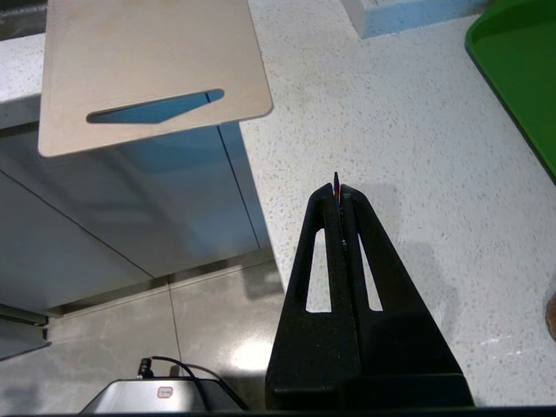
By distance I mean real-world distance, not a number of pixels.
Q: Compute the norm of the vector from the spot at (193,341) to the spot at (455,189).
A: 92 centimeters
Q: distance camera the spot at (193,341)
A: 107 centimeters
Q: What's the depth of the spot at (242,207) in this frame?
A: 79 centimeters
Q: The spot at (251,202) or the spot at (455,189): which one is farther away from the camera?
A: the spot at (251,202)
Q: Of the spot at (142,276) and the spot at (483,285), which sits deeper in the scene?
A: the spot at (142,276)
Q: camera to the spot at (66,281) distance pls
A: 91 centimeters
